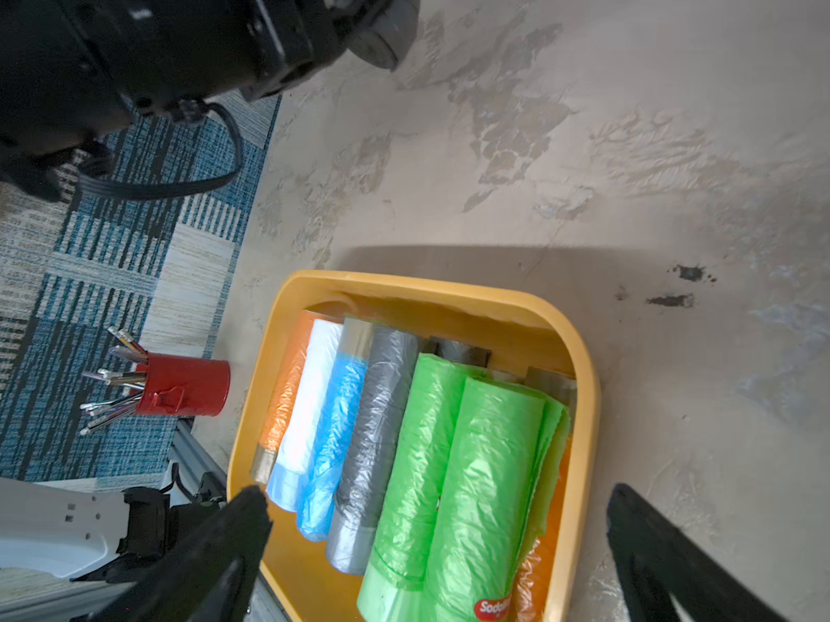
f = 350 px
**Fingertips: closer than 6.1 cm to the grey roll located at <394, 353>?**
no

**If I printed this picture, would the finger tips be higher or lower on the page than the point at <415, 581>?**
higher

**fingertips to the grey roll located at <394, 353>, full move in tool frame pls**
left 2.9 cm / down 4.4 cm / forward 13.8 cm

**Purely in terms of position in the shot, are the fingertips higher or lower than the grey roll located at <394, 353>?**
lower

